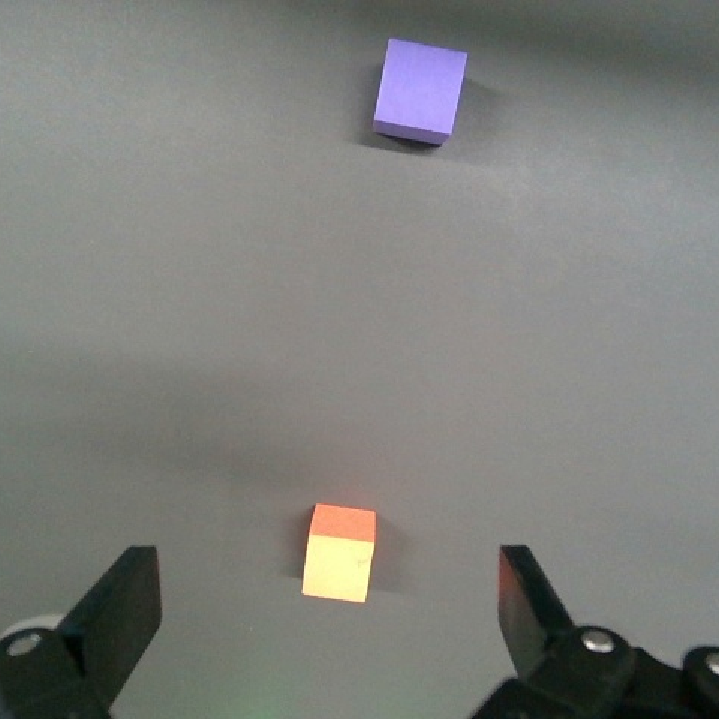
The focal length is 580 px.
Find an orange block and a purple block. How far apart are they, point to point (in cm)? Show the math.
Orange block: at (340, 551), depth ≈ 52.3 cm
Purple block: at (420, 90), depth ≈ 44.3 cm
Difference across the image ≈ 38.5 cm
Depth difference = 52.3 - 44.3 = 8.0 cm
Distance = √(difference across the image² + depth difference²) = √(38.5² + 8.0²) = 39.3 cm
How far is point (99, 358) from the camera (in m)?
0.553
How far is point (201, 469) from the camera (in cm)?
57.4
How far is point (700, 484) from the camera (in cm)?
56.2
